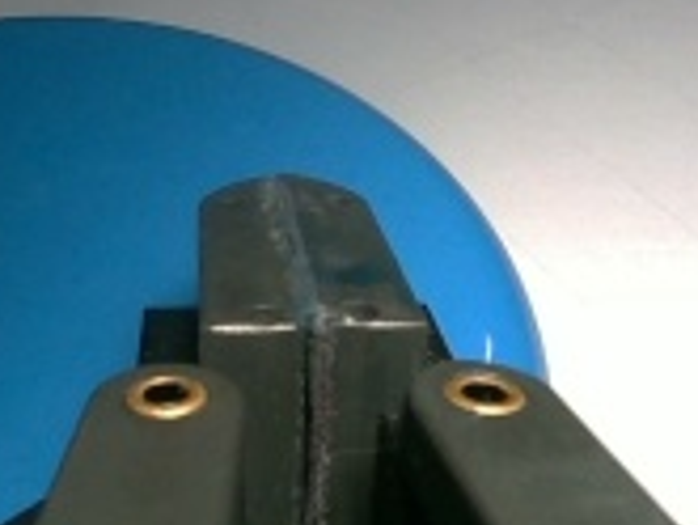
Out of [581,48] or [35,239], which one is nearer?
[35,239]

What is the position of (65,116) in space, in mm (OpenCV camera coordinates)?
(-44, -23, 139)

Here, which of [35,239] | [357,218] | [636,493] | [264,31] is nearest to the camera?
[636,493]

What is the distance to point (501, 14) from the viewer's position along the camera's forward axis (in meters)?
0.217

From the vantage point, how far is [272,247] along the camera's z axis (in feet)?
0.306

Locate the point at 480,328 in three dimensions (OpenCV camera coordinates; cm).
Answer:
(1.7, 0.9, 12.4)

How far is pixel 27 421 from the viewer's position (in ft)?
0.339

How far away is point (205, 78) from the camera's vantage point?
0.150m

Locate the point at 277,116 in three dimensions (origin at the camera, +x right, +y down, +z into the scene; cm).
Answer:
(-1.2, -2.3, 14.6)

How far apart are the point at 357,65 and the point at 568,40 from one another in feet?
0.162

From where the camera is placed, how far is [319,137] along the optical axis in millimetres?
144

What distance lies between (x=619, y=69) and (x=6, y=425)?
15.5 centimetres

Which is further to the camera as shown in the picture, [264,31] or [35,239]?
[264,31]

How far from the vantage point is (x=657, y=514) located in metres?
0.063

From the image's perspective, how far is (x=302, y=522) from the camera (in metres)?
0.081

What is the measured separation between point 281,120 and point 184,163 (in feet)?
0.060

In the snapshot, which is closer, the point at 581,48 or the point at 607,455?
the point at 607,455

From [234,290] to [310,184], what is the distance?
27 mm

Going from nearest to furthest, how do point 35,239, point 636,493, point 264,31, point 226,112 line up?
point 636,493 → point 35,239 → point 226,112 → point 264,31

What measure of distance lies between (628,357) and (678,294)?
0.061 ft

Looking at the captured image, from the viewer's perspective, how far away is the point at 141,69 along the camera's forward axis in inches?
5.89

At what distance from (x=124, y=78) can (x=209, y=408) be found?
9.0 centimetres

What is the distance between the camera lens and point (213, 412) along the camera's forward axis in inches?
2.79
